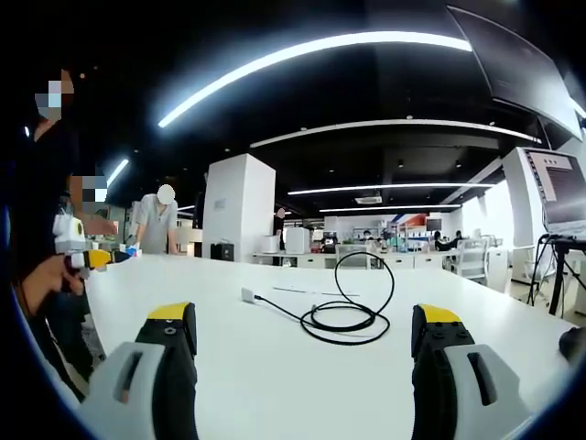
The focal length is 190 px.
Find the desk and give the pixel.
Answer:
(512, 338)

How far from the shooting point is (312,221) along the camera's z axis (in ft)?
19.65

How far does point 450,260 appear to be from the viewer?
2278mm

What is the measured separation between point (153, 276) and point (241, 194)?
113.72 inches

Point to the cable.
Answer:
(343, 319)

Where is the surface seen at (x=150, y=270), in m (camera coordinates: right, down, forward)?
(-0.795, 0.242, 0.763)

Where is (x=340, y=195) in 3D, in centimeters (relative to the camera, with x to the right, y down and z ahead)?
(115.5, -88.1, 572.1)

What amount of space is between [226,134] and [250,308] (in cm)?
343.3

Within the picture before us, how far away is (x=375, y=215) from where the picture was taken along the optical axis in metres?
5.91

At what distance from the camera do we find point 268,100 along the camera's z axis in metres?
2.39

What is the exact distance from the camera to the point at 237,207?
11.064 feet

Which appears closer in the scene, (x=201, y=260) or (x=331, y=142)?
(x=201, y=260)

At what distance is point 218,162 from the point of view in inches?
146.74

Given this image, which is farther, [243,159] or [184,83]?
[243,159]

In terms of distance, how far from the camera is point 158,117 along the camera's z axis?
7.093 feet

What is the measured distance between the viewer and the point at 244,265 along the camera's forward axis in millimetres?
1380

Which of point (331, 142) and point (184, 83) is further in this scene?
point (331, 142)

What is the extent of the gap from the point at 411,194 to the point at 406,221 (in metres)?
0.93

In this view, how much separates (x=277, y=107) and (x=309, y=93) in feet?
1.83

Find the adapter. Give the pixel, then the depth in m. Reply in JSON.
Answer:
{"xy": [246, 296], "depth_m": 0.488}
